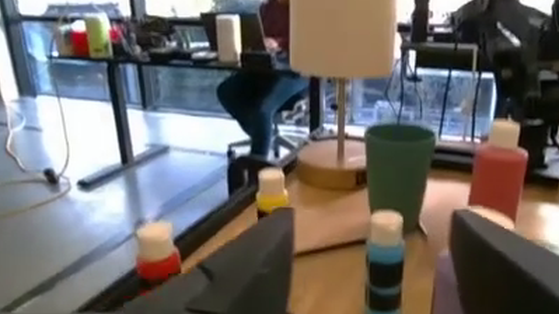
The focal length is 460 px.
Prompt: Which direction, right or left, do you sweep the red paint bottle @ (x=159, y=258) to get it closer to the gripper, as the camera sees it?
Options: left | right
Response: right

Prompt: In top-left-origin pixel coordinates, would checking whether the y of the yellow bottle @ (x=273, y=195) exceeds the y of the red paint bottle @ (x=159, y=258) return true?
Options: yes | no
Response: no

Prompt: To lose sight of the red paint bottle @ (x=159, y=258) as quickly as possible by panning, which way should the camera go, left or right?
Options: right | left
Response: right

